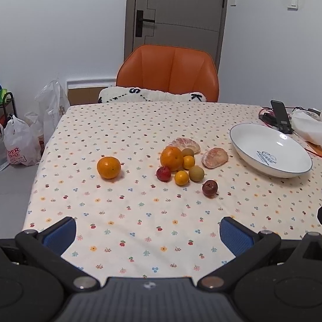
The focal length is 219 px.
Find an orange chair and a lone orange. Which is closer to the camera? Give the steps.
Orange chair: at (167, 72), depth ~ 97.2 cm
Lone orange: at (108, 167), depth ~ 34.4 cm
Comparison: 34.4 < 97.2
Answer: lone orange
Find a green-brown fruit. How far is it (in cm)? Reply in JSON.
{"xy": [196, 173], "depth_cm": 36.1}
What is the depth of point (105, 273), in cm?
22.6
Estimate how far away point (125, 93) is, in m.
0.91
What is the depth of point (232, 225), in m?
0.12
